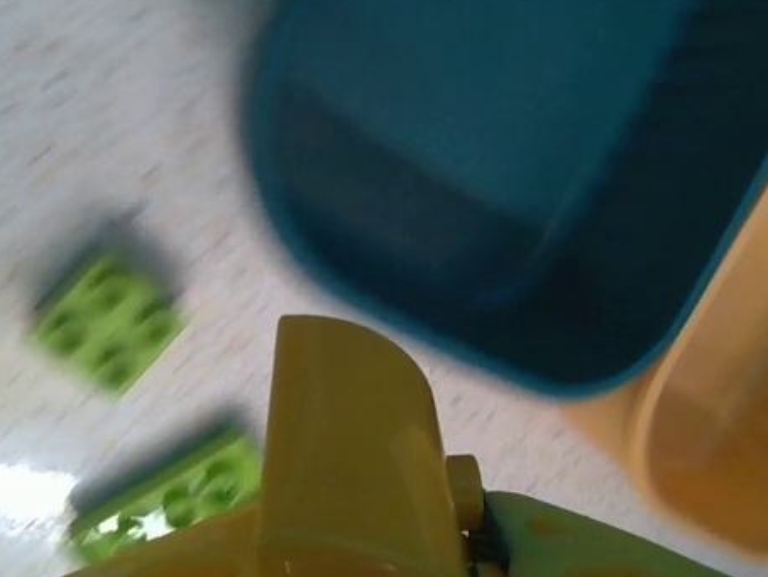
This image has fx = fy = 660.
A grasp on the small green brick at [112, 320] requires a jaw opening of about 0.031 m.
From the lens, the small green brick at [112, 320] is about 0.183 m away.
